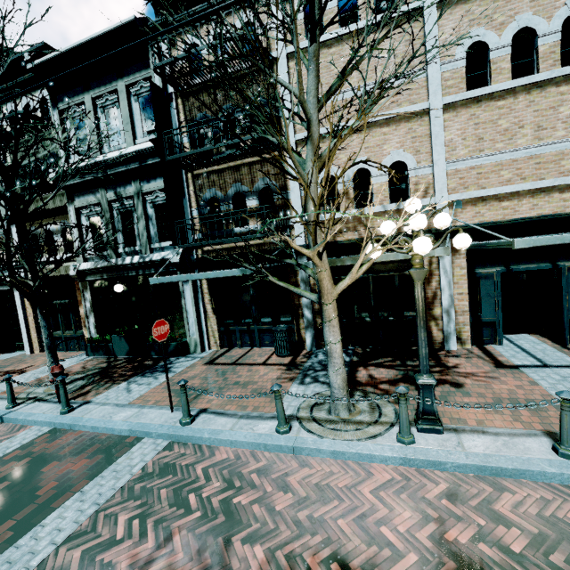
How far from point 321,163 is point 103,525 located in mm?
6068

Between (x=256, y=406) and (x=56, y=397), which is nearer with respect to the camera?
(x=256, y=406)

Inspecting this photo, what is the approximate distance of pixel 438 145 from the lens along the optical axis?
754 centimetres

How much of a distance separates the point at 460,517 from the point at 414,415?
168 cm

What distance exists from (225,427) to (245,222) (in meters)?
6.55

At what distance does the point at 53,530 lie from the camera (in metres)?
3.64

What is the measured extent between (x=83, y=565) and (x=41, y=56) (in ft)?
54.3

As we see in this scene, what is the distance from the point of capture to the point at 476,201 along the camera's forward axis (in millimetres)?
7555

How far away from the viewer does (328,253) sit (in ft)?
29.3

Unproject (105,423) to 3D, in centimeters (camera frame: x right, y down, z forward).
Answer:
(-373, 288, 593)

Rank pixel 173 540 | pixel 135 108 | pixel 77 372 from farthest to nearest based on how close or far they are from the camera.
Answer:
1. pixel 135 108
2. pixel 77 372
3. pixel 173 540

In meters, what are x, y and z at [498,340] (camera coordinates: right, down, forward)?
(5.90, 1.54, 7.88)

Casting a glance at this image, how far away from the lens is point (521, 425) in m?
4.52

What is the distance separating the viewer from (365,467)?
4156 millimetres

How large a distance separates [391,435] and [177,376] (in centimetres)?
609

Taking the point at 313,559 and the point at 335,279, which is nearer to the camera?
the point at 313,559

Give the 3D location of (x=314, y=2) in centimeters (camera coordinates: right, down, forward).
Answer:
(45, -423, 427)

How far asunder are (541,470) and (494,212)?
618 centimetres

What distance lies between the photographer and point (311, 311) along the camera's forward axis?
9086mm

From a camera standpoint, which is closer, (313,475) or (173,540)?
(173,540)

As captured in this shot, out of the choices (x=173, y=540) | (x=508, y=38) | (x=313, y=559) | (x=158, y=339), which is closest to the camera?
(x=313, y=559)

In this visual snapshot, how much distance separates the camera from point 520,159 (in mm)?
7176

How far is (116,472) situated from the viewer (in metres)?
4.61
